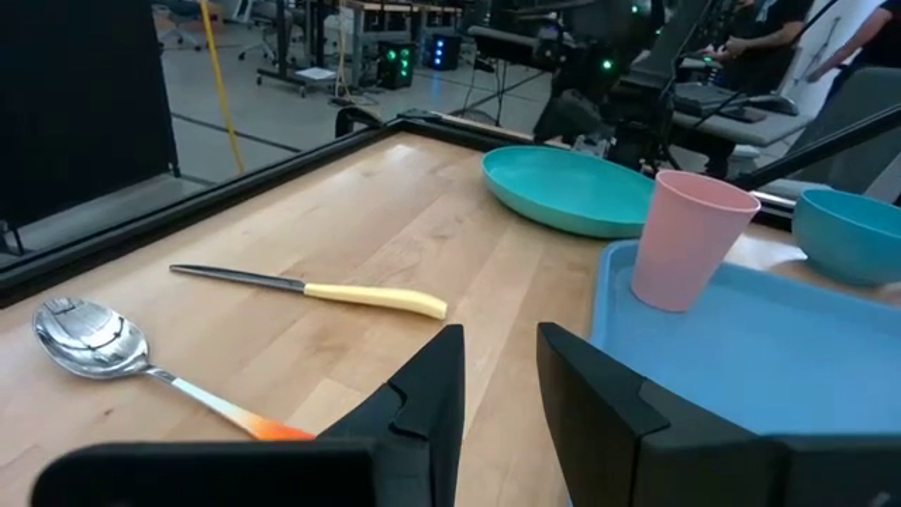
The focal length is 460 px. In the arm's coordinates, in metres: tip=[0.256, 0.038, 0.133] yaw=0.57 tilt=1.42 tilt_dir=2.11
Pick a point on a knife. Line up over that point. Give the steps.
Knife: at (414, 302)
Going straight down, the gripper lands: below the image
Offset right in the image ≈ -0.018 m
Offset up in the image ≈ 0.202 m
Image right, in the arm's axes = (cos(yaw), sin(yaw)) = (cos(0.57), sin(0.57)) = (0.842, 0.540)
Image up, in the arm's axes = (-sin(yaw), cos(yaw)) = (-0.540, 0.842)
Move = offset right × image right + offset up × image up = -0.018 × (0.842, 0.540) + 0.202 × (-0.540, 0.842) = (-0.124, 0.160) m
New position = tip + move = (0.256, 0.038) + (-0.124, 0.160) = (0.132, 0.198) m
Length of the move = √((-0.124)² + 0.160²) = 0.202 m
Lined up to begin with (within 0.02 m)? 0.202 ≥ 0.02, so no
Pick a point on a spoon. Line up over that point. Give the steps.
Spoon: at (95, 344)
Going straight down, the gripper lands: below the image
Offset right in the image ≈ -0.193 m
Offset up in the image ≈ 0.113 m
Image right, in the arm's axes = (cos(yaw), sin(yaw)) = (cos(0.57), sin(0.57)) = (0.842, 0.540)
Image up, in the arm's axes = (-sin(yaw), cos(yaw)) = (-0.540, 0.842)
Move = offset right × image right + offset up × image up = -0.193 × (0.842, 0.540) + 0.113 × (-0.540, 0.842) = (-0.224, -0.009) m
New position = tip + move = (0.256, 0.038) + (-0.224, -0.009) = (0.032, 0.029) m
Length of the move = √((-0.224)² + (-0.009)²) = 0.224 m
Lined up to begin with (within 0.02 m)? 0.224 ≥ 0.02, so no
